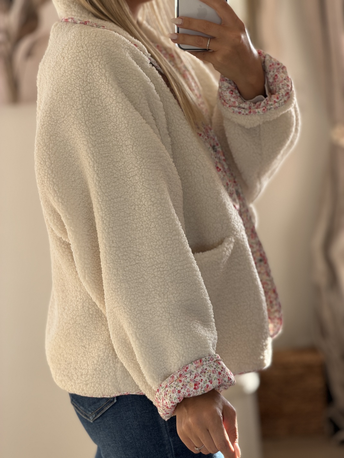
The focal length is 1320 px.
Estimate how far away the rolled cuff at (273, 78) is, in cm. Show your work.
Edges: (226, 107), (285, 66)
Actual span ≈ 10.8 cm
Apparent span = √((285 - 226)² + (107 - 66)²) = 72 px
Distance = focal length × actual span / apparent span = 1320 × 10.8 / 72 = 198.0 cm
